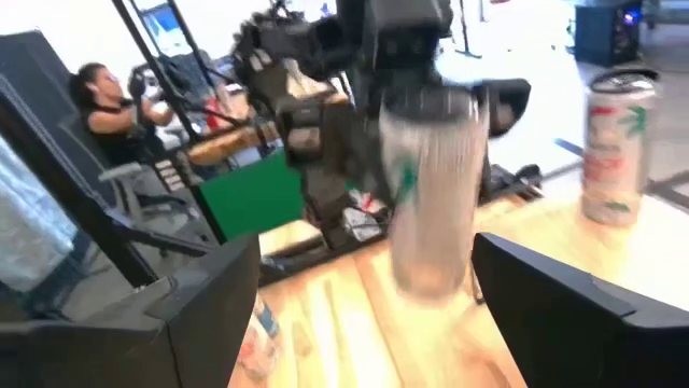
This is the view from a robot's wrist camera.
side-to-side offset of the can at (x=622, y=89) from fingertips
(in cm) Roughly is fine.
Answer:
right: 24 cm
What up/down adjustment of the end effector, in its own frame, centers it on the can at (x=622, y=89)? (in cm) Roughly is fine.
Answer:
up: 3 cm
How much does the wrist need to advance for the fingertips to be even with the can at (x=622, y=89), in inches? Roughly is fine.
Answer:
9 in
